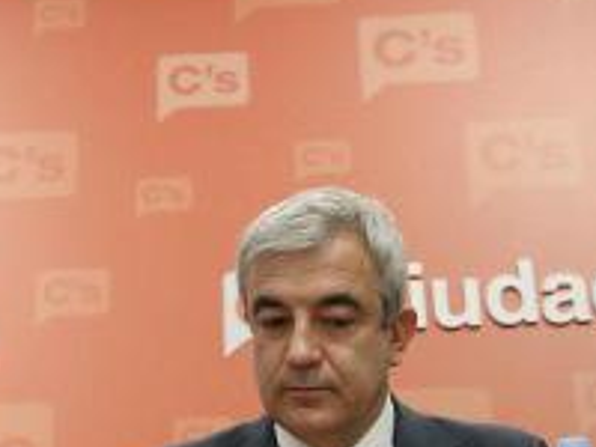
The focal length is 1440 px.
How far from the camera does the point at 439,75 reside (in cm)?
369

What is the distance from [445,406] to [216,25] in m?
1.14

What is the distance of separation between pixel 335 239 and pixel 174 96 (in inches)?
72.1

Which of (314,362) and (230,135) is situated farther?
(230,135)

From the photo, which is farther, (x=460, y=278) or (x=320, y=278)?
(x=460, y=278)

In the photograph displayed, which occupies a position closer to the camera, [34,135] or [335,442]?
[335,442]

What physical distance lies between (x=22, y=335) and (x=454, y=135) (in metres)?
1.17

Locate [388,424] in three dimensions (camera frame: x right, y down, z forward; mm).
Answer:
(122, 274, 2032)

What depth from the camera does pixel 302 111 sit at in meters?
3.65

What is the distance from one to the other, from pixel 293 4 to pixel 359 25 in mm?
181

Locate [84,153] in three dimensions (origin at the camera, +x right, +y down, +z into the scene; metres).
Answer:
(-0.54, -0.18, 3.63)

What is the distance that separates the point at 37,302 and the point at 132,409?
357 millimetres

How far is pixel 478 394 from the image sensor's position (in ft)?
11.1

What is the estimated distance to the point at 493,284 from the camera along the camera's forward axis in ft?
11.4

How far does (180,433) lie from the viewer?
336 centimetres

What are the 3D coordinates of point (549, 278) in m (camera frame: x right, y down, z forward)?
(0.59, 0.13, 3.49)

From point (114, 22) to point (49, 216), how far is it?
0.56m

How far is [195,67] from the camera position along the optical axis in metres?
3.70

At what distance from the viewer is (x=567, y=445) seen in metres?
1.73

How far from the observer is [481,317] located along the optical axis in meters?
3.46

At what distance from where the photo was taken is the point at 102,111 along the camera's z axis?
3.67 metres
